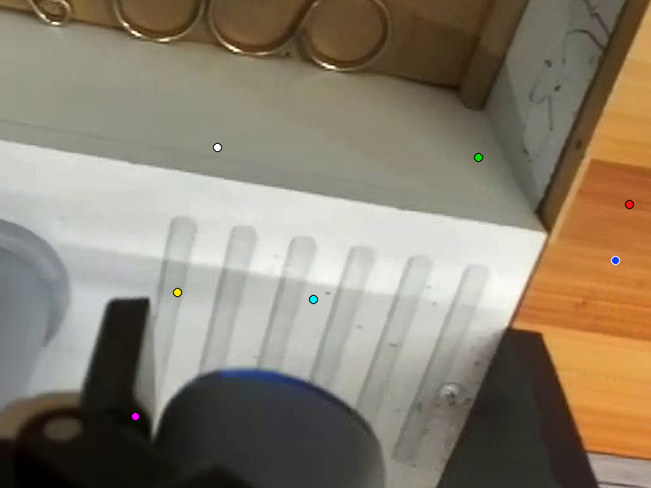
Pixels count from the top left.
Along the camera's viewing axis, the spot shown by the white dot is 0.302 m out.
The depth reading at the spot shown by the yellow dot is 0.304 m.
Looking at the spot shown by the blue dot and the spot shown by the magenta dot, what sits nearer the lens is the spot shown by the magenta dot.
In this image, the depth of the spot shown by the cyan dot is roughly 0.308 m.
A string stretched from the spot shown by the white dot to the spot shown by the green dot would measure 0.095 m.
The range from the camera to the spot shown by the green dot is 0.336 m.
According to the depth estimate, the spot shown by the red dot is 0.293 m from the camera.
